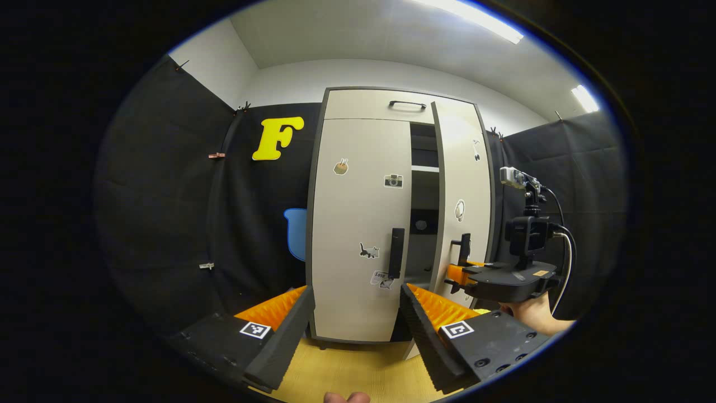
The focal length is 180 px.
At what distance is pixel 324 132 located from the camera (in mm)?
474

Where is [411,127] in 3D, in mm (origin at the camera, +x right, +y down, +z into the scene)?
(155, -276, 505)

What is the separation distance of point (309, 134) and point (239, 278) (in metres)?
1.006

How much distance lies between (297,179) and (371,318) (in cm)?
76.4

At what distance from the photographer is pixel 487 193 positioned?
0.431m

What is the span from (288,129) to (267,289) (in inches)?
40.42

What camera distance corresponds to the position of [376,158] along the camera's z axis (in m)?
0.469

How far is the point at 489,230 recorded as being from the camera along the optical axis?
43.2 cm

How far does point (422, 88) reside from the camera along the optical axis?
1.011 m

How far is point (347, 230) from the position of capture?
18.11 inches

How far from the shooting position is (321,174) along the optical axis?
1.527 ft

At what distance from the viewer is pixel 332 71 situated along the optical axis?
3.193 ft

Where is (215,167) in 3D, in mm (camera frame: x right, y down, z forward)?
(-820, -238, 741)

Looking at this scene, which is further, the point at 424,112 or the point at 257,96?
the point at 257,96

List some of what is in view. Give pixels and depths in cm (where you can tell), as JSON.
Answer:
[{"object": "shelf", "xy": [425, 168]}, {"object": "small cat sticker", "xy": [368, 251], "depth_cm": 45.8}, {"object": "shoe cabinet", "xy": [363, 106], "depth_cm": 48.0}, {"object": "pale wood floor", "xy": [347, 371]}]

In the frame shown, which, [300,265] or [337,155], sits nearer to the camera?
[337,155]

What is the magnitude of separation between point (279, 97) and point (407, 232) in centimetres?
122.7

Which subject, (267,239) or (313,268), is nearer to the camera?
(313,268)
